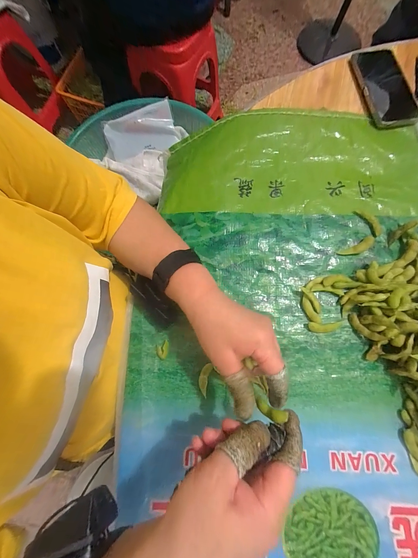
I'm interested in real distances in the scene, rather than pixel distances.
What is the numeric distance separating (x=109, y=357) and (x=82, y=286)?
124mm

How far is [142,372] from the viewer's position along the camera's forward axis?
28.9 centimetres

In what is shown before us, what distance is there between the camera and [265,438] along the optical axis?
187 mm

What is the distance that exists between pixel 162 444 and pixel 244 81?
1790 millimetres

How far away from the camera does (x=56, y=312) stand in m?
0.184

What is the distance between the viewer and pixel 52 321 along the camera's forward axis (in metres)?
0.183

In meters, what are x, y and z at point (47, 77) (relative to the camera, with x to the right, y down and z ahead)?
(-0.779, -0.967, 1.045)

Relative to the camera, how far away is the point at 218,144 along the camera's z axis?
1.145ft

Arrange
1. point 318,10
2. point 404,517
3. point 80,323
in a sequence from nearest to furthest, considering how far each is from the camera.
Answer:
1. point 80,323
2. point 404,517
3. point 318,10

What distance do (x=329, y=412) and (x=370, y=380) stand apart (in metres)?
0.070

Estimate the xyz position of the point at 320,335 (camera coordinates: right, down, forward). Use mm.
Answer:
(153, 78, 298)

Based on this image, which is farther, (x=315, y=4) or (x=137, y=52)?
(x=315, y=4)

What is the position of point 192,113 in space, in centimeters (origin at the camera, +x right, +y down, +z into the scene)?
(-4.2, -42.1, 55.4)

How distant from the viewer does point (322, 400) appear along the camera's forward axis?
0.283 metres

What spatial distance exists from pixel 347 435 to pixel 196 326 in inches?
9.50

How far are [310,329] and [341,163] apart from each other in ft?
0.897

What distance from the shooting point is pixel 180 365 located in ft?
0.962

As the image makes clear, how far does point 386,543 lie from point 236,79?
192.4 centimetres

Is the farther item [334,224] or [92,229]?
[334,224]

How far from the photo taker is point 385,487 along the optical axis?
10.28 inches

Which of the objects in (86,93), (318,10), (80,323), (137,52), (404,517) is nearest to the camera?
(80,323)

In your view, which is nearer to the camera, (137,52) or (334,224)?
(334,224)

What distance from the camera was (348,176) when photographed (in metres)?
0.348
